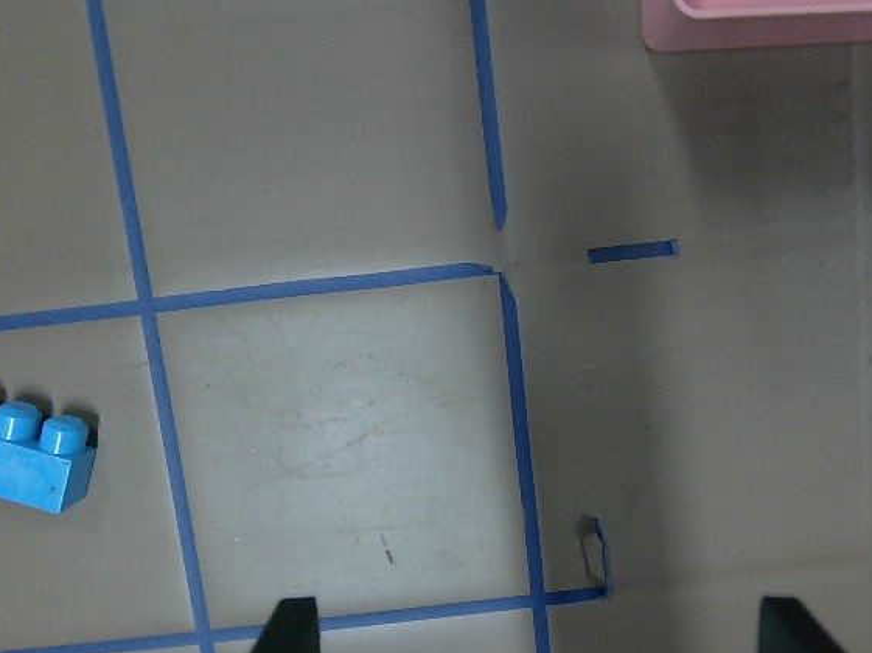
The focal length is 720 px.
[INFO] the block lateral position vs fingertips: left by 30 cm
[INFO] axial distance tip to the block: 30 cm
